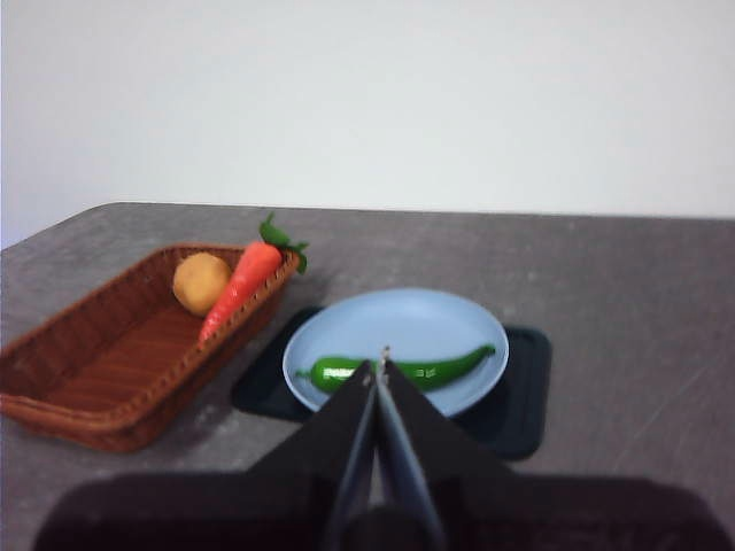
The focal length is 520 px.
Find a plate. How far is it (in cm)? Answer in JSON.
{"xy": [425, 324], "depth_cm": 52.1}
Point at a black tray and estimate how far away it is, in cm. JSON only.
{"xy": [503, 421], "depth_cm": 40.2}
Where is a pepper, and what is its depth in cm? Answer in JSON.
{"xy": [330, 372], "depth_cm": 43.2}
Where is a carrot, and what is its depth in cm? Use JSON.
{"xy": [261, 258], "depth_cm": 54.7}
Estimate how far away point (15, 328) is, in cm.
62.5
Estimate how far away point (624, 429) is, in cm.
38.6
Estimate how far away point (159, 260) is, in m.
0.606
